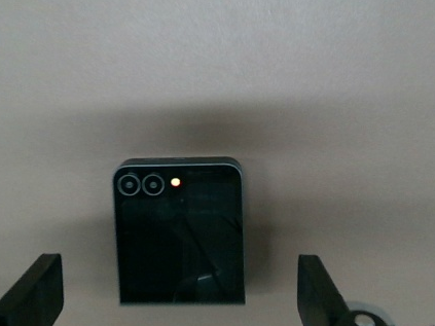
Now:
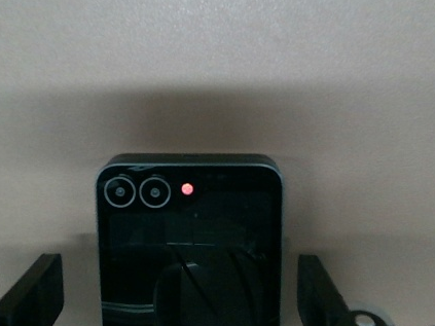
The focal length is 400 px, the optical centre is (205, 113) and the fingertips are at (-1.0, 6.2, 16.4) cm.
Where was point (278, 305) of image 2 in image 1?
[242, 265]
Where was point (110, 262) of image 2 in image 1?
[124, 235]
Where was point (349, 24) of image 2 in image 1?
[286, 63]
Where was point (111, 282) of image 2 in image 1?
[125, 249]
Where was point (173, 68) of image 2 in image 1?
[164, 96]
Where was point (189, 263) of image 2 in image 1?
[179, 231]
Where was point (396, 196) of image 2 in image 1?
[329, 187]
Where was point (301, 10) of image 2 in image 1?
[253, 55]
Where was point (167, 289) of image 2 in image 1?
[165, 253]
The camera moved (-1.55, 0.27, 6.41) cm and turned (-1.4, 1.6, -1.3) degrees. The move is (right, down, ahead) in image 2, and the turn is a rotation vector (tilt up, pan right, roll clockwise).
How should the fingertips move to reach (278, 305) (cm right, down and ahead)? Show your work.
Match in image 1: (242, 265)
Lens distortion: small
Corrected for the turn = (242, 265) rotated by (1.4, -1.6, 1.3) degrees = (227, 254)
Parallax in x = 227 - 278 = -51 px
Pixels from centre = 227 - 205 = 22 px
Depth = (focal length × move right - pixels from centre × move ahead) / parallax = (400 × (-1.55) - 22 × 6.41) / (-51) = (-620 - 141.02) / (-51) = -761.02 / (-51) = 14.9 cm
Right of the camera = (x - centre x) × depth / focal length = (278 - 205) × 14.9 / 400 = 2.7 cm
Down from the camera = (y - centre y) × depth / focal length = (305 - 113) × 14.9 / 400 = 7.2 cm
Offset = (right, down, depth) - fingertips = (2.7, 7.2, 14.9) - (-1.0, 6.2, 16.4) = (3.7, 1.0, -1.5) cm
Would closing now pinch that exact spot? maybe
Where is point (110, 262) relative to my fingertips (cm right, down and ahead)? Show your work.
Match in image 1: (124, 235)
Lens distortion: small
Corrected for the turn = (124, 235) rotated by (1.4, -1.6, 1.3) degrees = (110, 223)
Parallax in y = 223 - 262 = -39 px
Pixels from centre = 223 - 113 = 110 px
Depth = (focal length × move down - pixels from centre × move ahead) / parallax = (400 × 0.27 - 110 × 6.41) / (-39) = (108 - 705.1) / (-39) = -597.1 / (-39) = 15.3 cm
Right of the camera = (x - centre x) × depth / focal length = (110 - 205) × 15.3 / 400 = -3.6 cm
Down from the camera = (y - centre y) × depth / focal length = (262 - 113) × 15.3 / 400 = 5.7 cm
Offset = (right, down, depth) - fingertips = (-3.6, 5.7, 15.3) - (-1.0, 6.2, 16.4) = (-2.6, -0.5, -1.1) cm
Would closing now pinch that exact spot? maybe
